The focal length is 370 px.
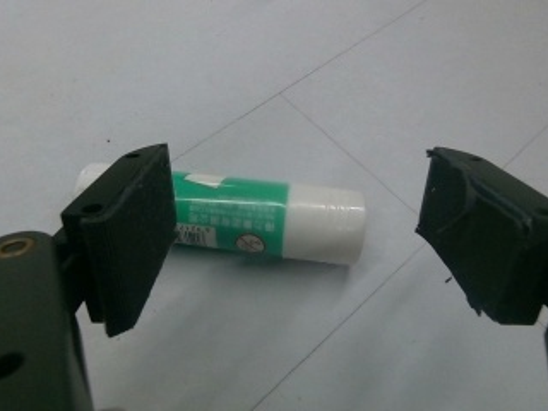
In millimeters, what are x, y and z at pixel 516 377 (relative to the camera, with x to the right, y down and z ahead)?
(79, 56, 120)

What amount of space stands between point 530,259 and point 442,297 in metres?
0.06

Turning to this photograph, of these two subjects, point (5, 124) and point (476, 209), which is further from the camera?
point (5, 124)

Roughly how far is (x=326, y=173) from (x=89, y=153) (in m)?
0.10

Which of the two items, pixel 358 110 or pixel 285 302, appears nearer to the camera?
pixel 285 302

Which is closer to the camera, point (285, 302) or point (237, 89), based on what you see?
point (285, 302)

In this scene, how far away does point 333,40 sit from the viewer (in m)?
0.19

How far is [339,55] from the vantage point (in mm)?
189

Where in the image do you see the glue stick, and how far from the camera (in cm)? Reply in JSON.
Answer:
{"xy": [254, 221], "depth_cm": 11.9}

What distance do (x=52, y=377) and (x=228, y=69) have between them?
162 millimetres

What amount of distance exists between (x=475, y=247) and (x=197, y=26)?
17.7 cm

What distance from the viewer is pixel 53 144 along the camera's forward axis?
160mm

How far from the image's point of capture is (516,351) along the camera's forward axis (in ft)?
0.41

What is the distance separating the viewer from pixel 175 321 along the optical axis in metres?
0.13

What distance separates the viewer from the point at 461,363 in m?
0.12

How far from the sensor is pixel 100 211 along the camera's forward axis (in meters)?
0.07

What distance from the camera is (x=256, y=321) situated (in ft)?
0.42

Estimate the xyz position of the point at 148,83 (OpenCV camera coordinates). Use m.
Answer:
(-0.060, -0.059, 0.178)
